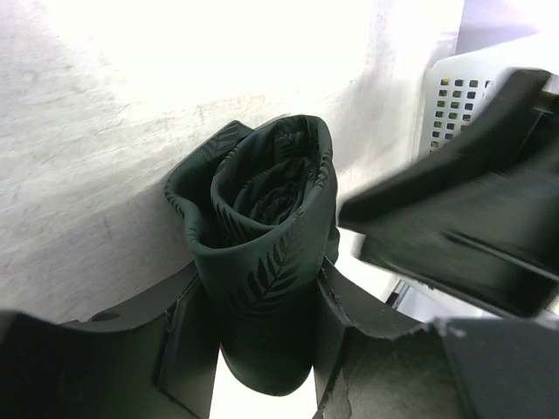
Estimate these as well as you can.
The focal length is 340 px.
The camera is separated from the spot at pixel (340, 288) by 0.095m.
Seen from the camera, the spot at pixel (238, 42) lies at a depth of 0.136m.
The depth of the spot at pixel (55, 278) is 0.100m.
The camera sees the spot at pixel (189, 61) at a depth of 0.120m.
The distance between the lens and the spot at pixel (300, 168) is 0.128m.
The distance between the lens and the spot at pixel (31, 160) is 0.088m.
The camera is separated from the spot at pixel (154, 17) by 0.106m.
